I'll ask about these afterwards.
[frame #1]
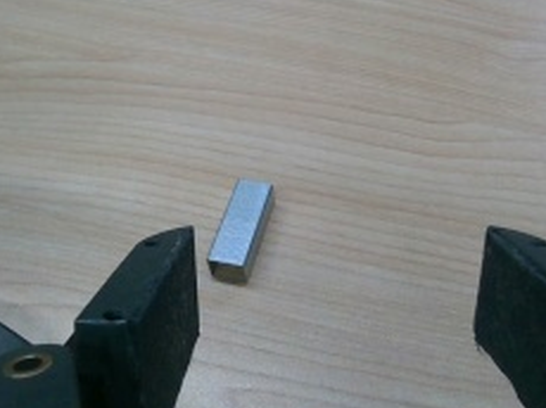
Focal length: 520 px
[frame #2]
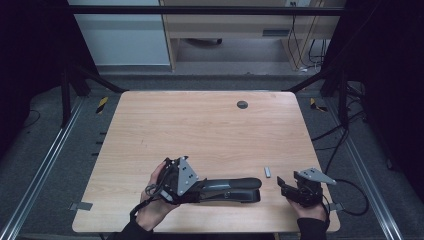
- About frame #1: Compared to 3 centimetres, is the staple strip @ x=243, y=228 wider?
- No
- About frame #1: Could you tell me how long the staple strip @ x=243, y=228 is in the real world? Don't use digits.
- Four centimetres
